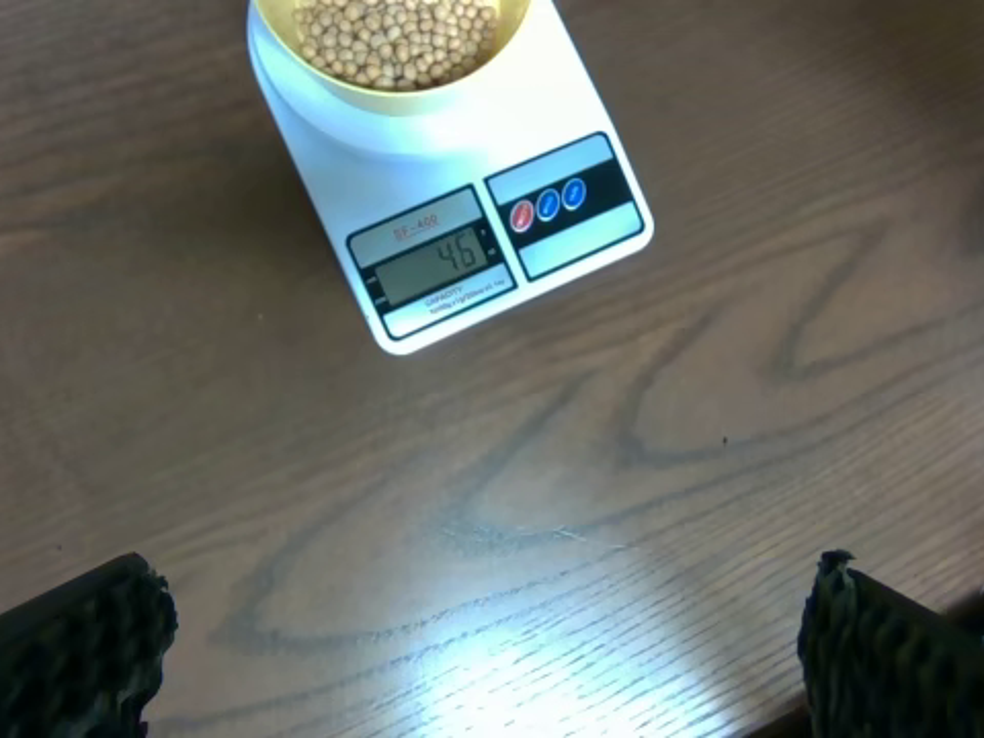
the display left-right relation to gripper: left
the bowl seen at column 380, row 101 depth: 26.9 cm
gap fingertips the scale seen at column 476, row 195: 25.8 cm
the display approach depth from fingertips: 24.4 cm
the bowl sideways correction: left by 4.6 cm
